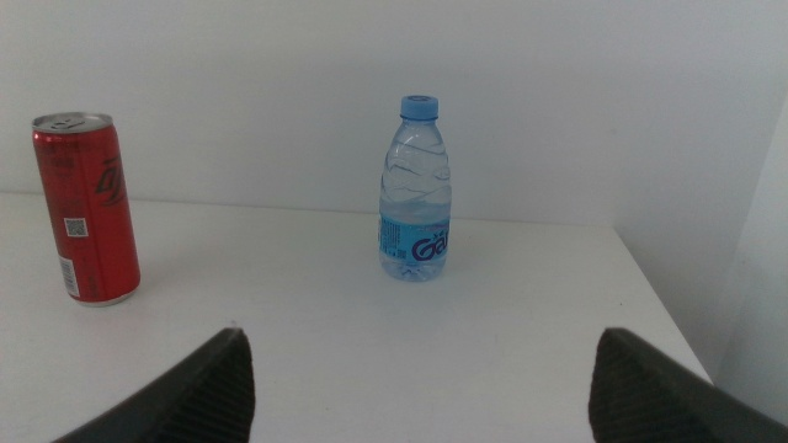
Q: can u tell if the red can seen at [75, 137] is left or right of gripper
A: left
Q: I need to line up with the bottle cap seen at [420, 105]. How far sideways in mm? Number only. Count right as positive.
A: 16
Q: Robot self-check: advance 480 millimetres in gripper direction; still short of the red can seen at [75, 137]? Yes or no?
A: no
